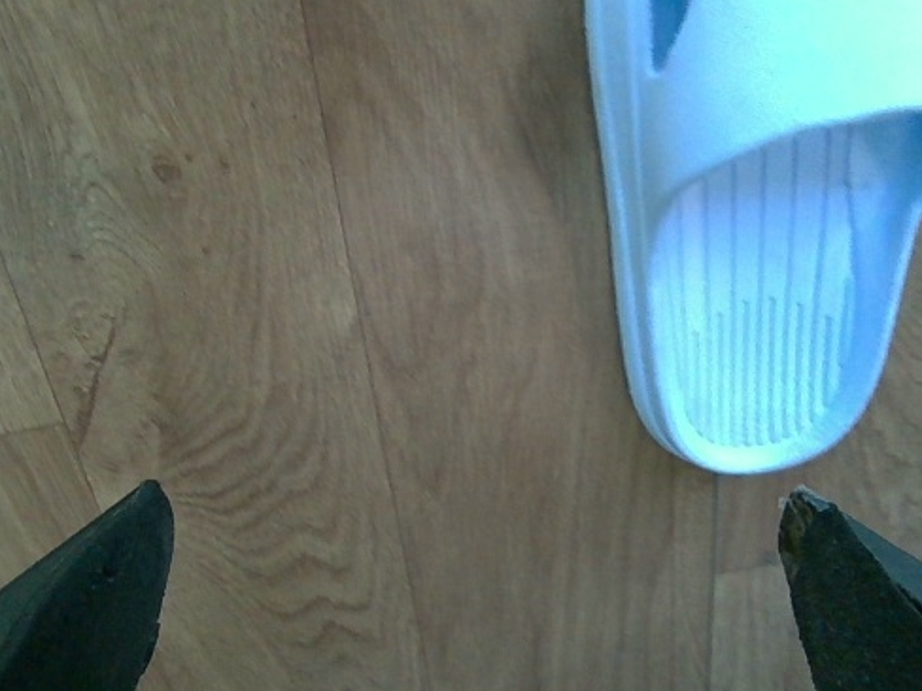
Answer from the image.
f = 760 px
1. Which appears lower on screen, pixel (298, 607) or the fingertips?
Pixel (298, 607).
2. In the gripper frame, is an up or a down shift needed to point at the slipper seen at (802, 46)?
Up.
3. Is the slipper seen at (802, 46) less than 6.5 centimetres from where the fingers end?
Nope.
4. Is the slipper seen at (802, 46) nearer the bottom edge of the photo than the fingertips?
Nope.
